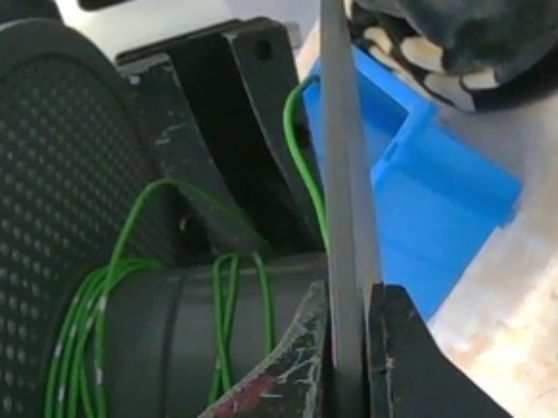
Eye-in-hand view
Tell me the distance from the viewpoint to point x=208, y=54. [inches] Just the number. 11
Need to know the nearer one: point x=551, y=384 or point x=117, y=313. point x=117, y=313
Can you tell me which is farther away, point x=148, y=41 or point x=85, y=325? point x=148, y=41
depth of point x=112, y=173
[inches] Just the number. 8
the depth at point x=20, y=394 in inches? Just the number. 6
